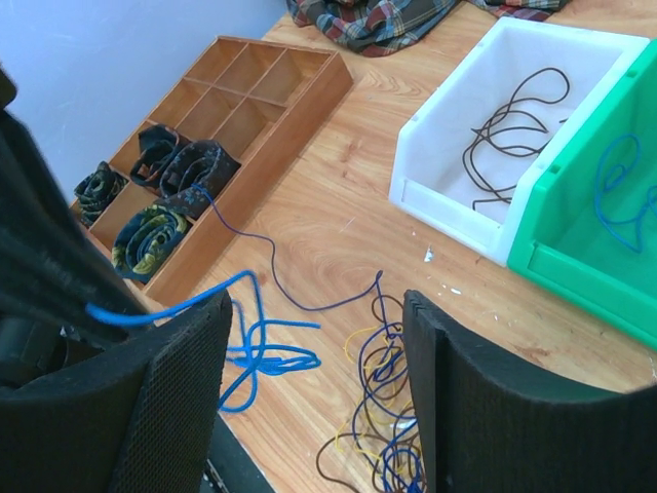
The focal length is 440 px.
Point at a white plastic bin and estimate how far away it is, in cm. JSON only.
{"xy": [523, 46], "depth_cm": 37.1}
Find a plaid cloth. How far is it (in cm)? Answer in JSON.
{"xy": [374, 26], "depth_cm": 55.3}
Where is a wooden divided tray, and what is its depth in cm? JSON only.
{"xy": [257, 97], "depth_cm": 55.3}
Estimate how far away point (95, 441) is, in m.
0.065
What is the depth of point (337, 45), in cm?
60.3
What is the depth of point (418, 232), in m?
0.401
